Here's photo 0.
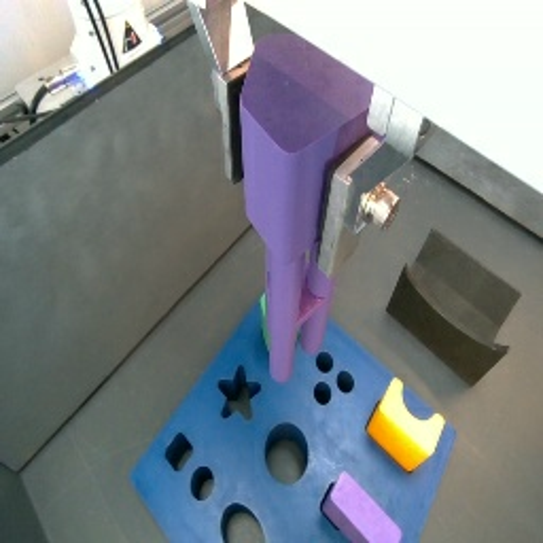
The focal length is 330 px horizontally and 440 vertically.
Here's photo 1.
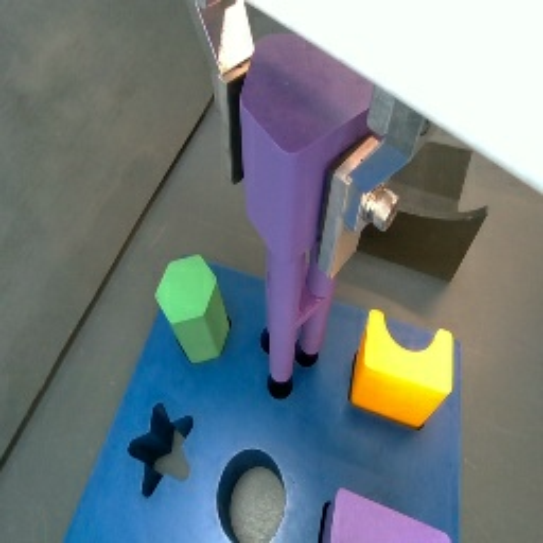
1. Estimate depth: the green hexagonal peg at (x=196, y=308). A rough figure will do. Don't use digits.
Two hundred ten millimetres.
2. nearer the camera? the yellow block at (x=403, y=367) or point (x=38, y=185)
The yellow block at (x=403, y=367).
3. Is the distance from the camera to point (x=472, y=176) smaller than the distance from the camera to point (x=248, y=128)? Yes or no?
No.
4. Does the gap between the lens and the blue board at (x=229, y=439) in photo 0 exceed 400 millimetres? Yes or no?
No.
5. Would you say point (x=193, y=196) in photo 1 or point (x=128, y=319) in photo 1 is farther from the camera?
Point (x=193, y=196) in photo 1.
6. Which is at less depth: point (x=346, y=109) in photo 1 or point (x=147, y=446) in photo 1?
Point (x=346, y=109) in photo 1.
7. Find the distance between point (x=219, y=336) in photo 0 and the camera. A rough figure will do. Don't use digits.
Four hundred thirty-one millimetres.
